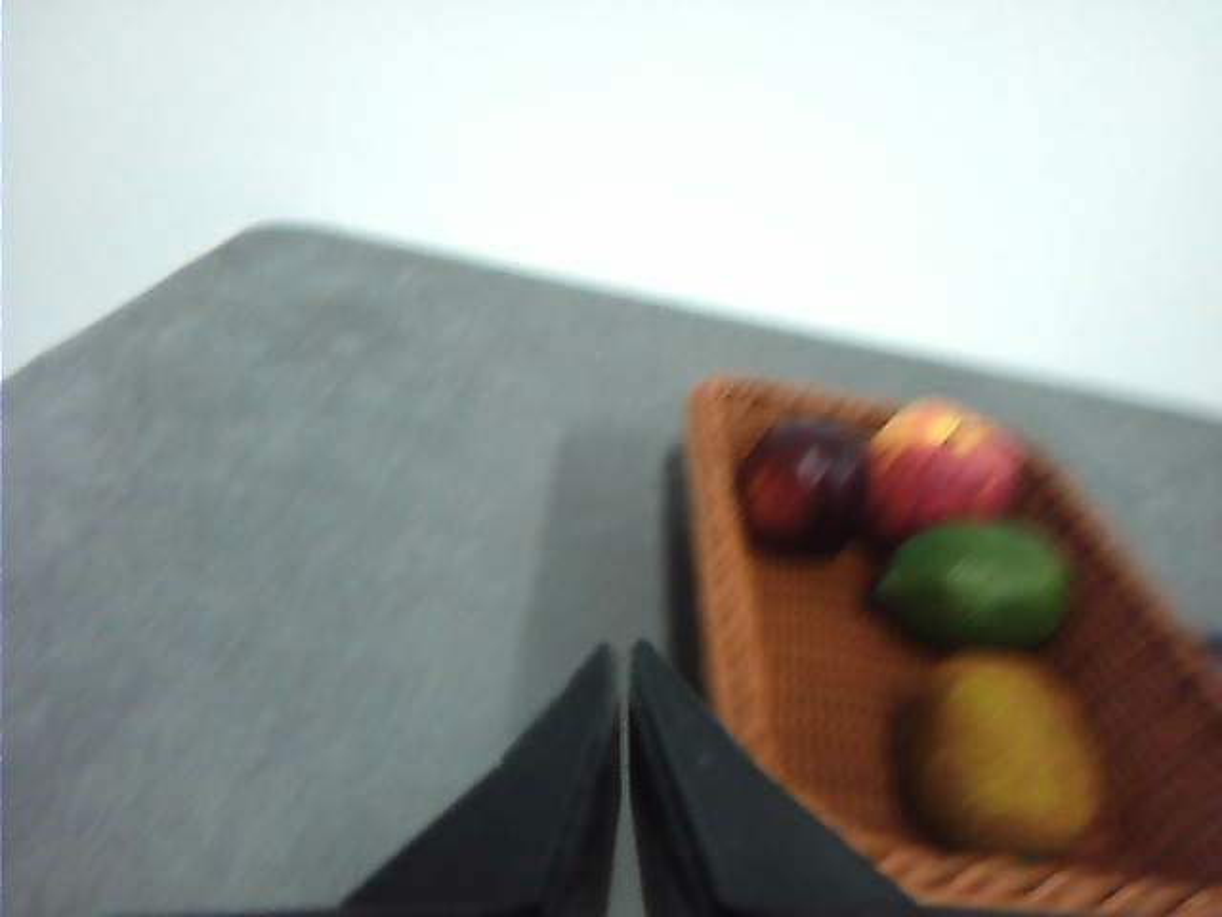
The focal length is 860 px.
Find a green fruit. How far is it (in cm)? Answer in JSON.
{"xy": [965, 583], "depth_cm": 35.4}
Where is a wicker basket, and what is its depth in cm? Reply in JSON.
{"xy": [808, 673], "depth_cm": 35.1}
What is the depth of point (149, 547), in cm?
34.9
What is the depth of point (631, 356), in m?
0.633
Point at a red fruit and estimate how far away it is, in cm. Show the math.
Location: (804, 472)
Edges: (800, 419), (800, 551)
Span in the image = 551 - 419 = 132 px
Real span ≈ 6.3 cm
Depth = focal length · real span / span in the image = 860 · 6.3 / 132 = 41.0 cm
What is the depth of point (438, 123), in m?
0.672
